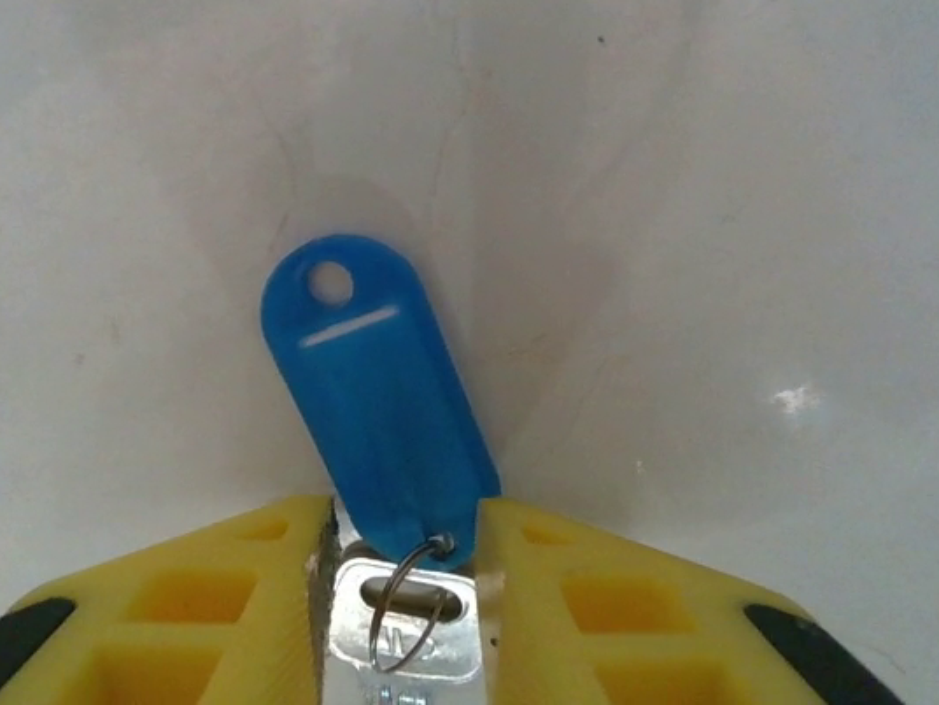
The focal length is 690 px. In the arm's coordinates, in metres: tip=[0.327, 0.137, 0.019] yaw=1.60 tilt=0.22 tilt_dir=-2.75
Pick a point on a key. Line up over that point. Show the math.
Key: pixel (372, 390)
Going straight down, the gripper lands at: (408, 526)
Gap right in the picture: about -0.004 m
Gap up in the picture: about 0.020 m
Picture right, in the arm's axes = (cos(yaw), sin(yaw)) = (cos(1.60), sin(1.60)) = (-0.029, 1.000)
Picture up, in the arm's axes = (-sin(yaw), cos(yaw)) = (-1.000, -0.029)
Move = gap right * picture right + gap up * picture up = -0.004 * (-0.029, 1.000) + 0.020 * (-1.000, -0.029) = (-0.020, -0.005) m
Goal = tip + move = (0.327, 0.137) + (-0.020, -0.005) = (0.307, 0.132) m
Length of the move = sqrt((-0.020)^2 + (-0.005)^2) = 0.021 m
Lined up already (within 0.02 m)? 0.021 >= 0.02, so no
